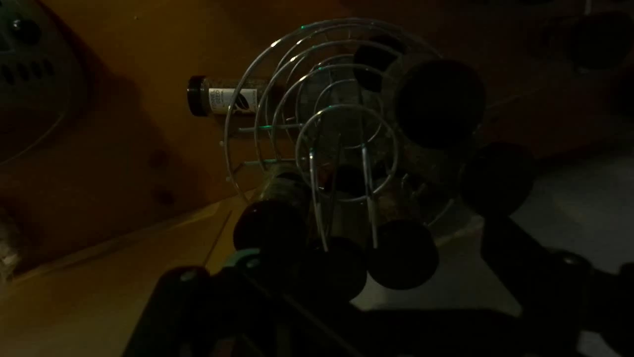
The depth of point column 419, row 25 is 384 millimeters.
From where the picture was taken, point column 187, row 43 is about 407 millimeters away.
The camera sees point column 168, row 264 at a depth of 374 millimeters.
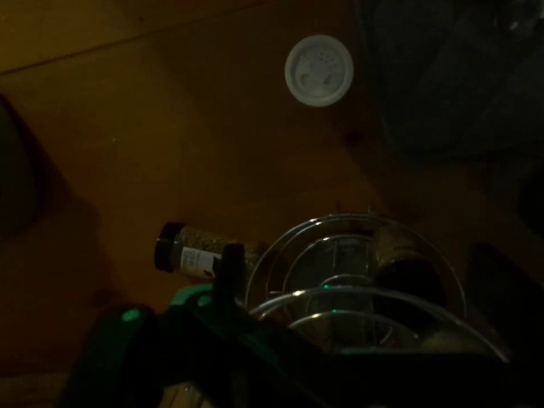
The depth of point column 195, row 45 is 346 millimeters.
From where the picture was taken, point column 356, row 233 is about 360 millimeters away.
The camera sees point column 106, row 247 at a depth of 414 millimeters.
